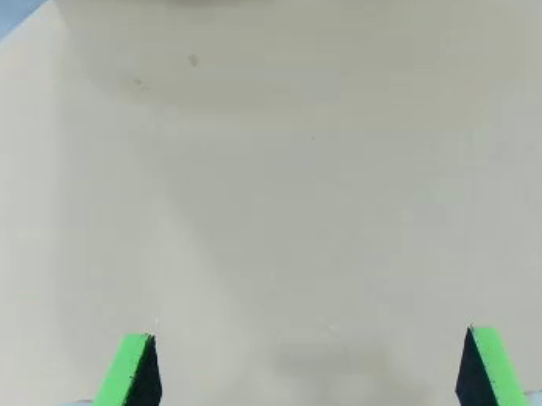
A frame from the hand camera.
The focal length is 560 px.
Q: Camera distance of the point at (x=242, y=3)?
Options: 92.6 centimetres | 27.1 centimetres | 50.1 centimetres
A: 50.1 centimetres
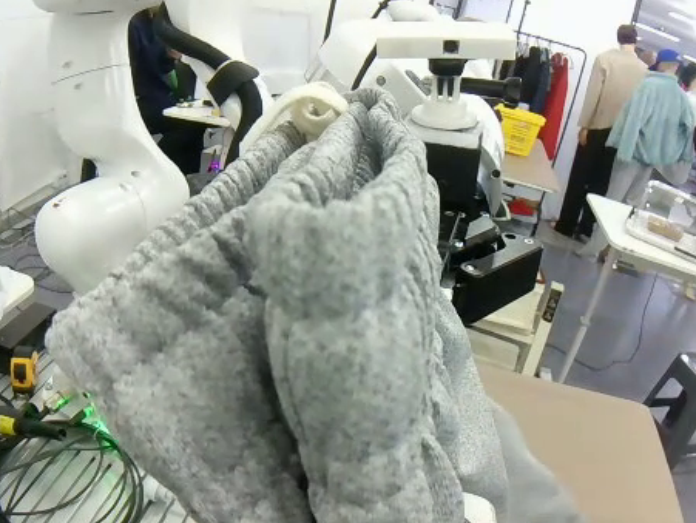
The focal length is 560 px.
Q: Camera distance of the point at (x=624, y=96)?
Options: 79.8 centimetres | 354.9 centimetres | 215.8 centimetres | 131.2 centimetres
A: 354.9 centimetres
